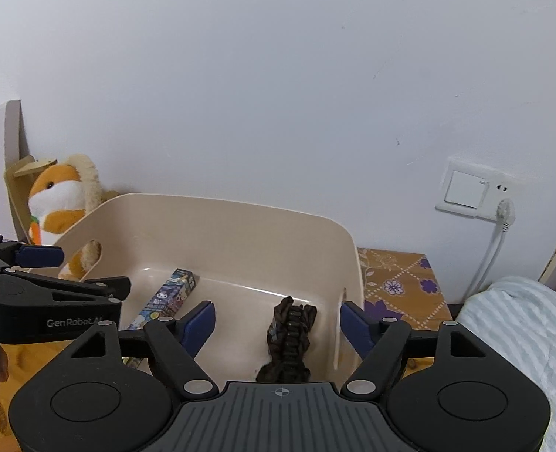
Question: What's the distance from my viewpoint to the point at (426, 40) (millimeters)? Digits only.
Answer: 262

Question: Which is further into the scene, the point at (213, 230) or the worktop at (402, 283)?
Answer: worktop at (402, 283)

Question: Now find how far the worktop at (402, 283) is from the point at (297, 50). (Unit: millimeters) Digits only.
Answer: 353

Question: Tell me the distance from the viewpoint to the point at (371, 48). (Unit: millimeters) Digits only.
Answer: 284

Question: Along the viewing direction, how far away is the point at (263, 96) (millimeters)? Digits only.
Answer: 336

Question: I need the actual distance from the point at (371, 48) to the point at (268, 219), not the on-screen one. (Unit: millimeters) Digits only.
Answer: 256

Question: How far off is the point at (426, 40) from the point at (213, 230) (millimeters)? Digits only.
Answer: 372

